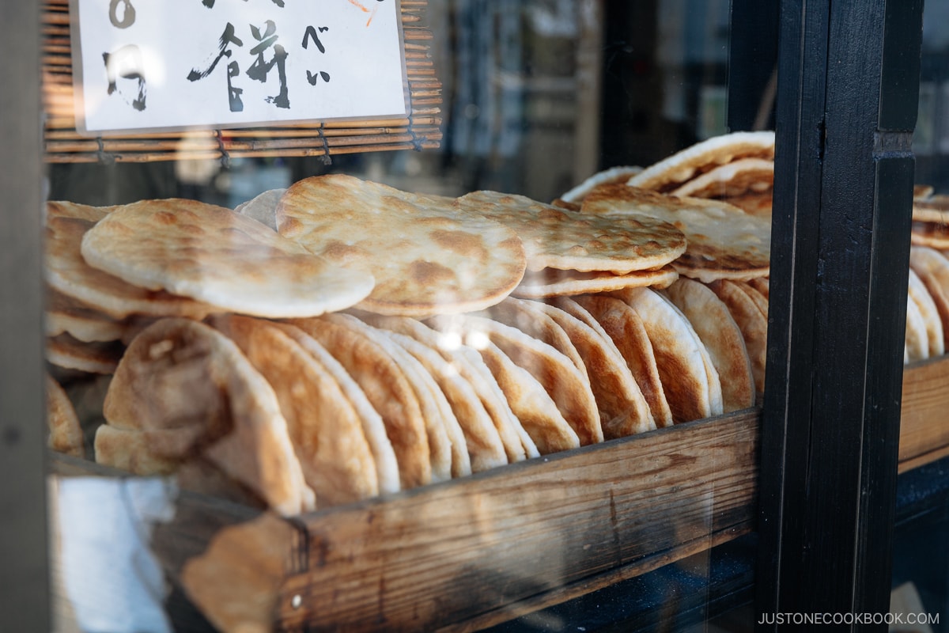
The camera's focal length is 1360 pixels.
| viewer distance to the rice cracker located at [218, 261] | 0.801 metres |
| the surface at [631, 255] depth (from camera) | 1.007 metres |
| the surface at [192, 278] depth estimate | 0.783 metres |
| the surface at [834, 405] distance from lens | 1.072 metres |
